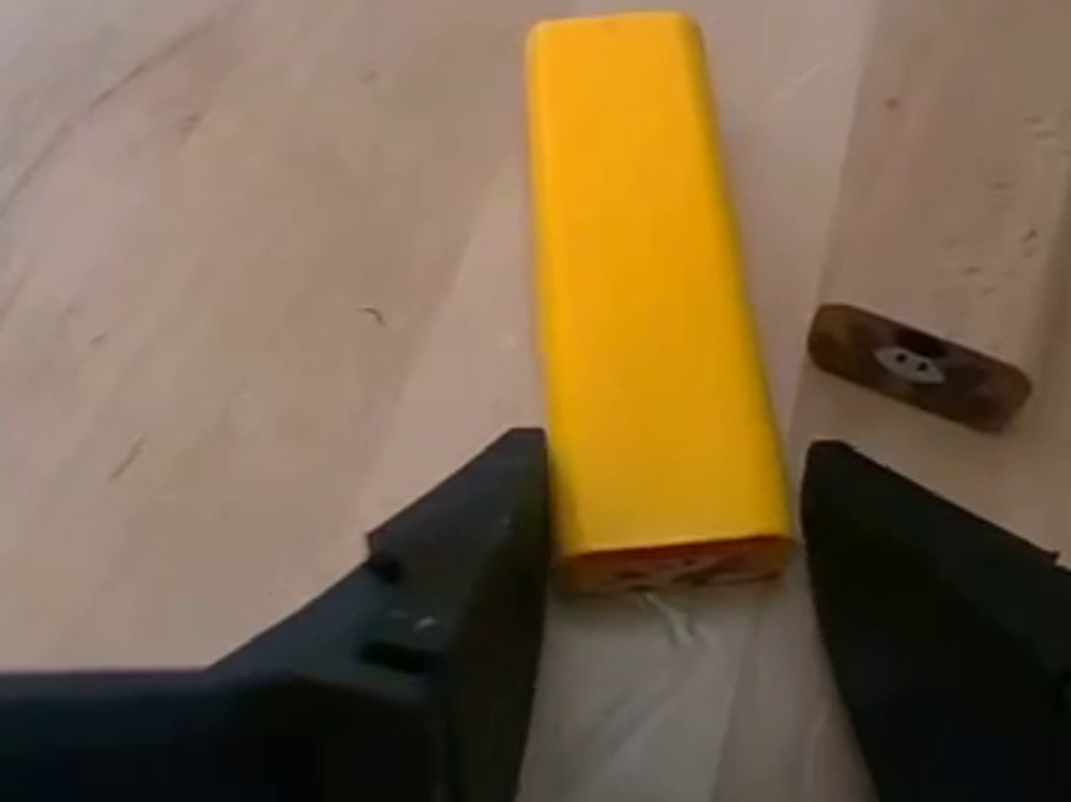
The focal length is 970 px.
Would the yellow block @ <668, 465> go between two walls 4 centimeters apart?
Yep.
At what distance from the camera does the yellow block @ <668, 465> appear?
Approximately 10.0 centimeters.
